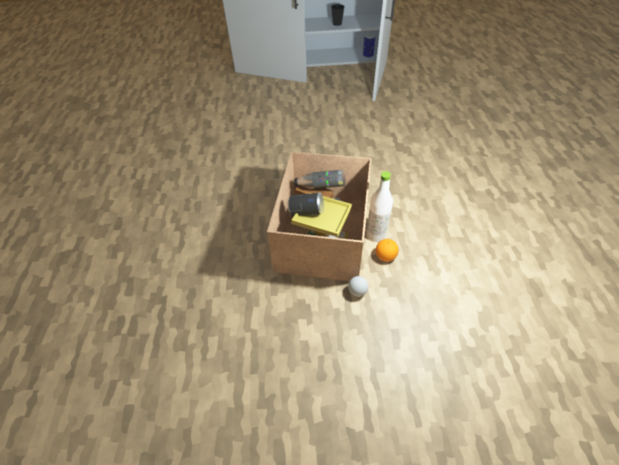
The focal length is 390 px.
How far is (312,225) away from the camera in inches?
50.12

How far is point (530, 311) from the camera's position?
125.5cm

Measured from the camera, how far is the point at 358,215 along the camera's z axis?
1541 millimetres

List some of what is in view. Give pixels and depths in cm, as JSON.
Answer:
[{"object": "tray", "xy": [326, 218], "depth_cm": 133.0}, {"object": "bottle", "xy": [322, 179], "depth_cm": 140.3}, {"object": "ball", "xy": [358, 286], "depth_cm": 126.2}]

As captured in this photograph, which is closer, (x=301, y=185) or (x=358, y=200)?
(x=301, y=185)

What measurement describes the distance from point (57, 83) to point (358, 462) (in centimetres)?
253.0

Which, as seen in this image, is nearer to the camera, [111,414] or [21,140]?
[111,414]

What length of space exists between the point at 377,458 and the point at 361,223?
80.2 centimetres

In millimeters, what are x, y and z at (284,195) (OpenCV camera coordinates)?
(-91, -132, 1401)

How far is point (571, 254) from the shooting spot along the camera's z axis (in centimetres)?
139.7

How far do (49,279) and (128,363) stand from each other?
0.489 metres

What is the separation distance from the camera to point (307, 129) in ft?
6.336

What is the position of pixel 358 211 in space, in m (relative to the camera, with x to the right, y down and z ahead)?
(0.196, -0.082, 1.555)

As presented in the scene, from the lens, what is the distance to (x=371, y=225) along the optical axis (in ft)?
4.601

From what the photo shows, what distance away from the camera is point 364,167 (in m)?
1.464

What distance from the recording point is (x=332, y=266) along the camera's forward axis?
1.297m

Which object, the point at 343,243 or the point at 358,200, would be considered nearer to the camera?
the point at 343,243

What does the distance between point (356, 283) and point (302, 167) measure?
1.695 feet
